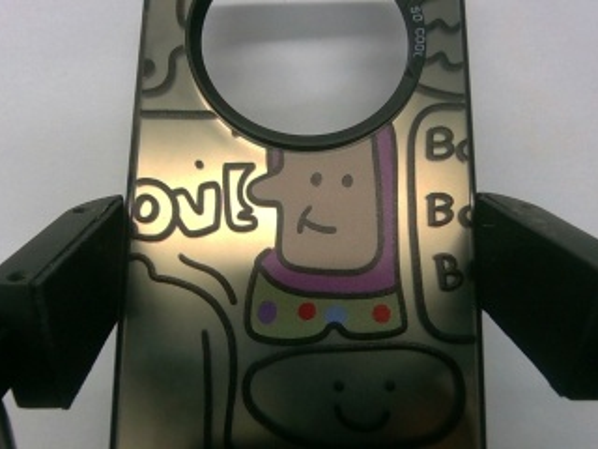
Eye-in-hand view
The distance from the camera to the spot at pixel <206, 28> is 128 millimeters.
The depth of the phone case @ <303, 281> is 81 millimeters.
The distance from the camera to the spot at pixel <268, 418> is 77 millimeters.
Of the spot at pixel <62, 268> and the spot at pixel <541, 167>, the one sitting further away is the spot at pixel <541, 167>.
The distance from the camera to the spot at pixel <520, 34> comes out to 127 millimeters.
The distance separating the spot at pixel <206, 28> and the phone case @ <303, 281> is roughly 93 millimeters.
